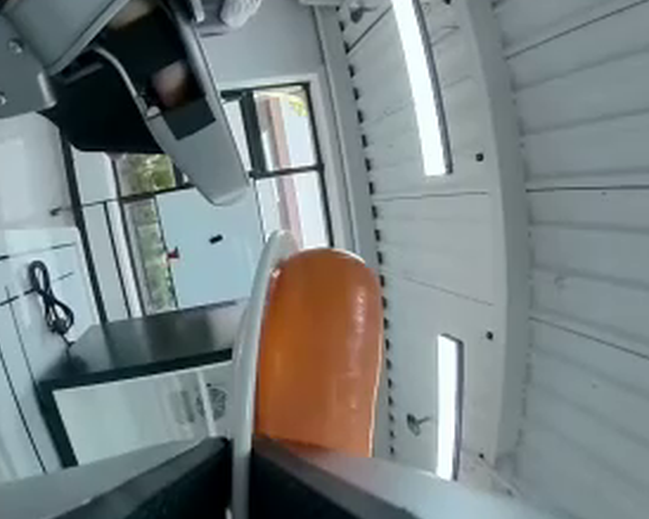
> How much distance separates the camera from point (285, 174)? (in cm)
Depth: 356.7 cm.
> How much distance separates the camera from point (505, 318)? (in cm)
Somewhere near 199.6 cm.
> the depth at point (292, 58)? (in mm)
Estimated at 3328 mm.
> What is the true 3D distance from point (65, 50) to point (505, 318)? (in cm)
I get 224.4 cm.
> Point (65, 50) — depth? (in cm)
About 9.3 cm.
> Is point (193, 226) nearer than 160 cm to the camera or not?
No.
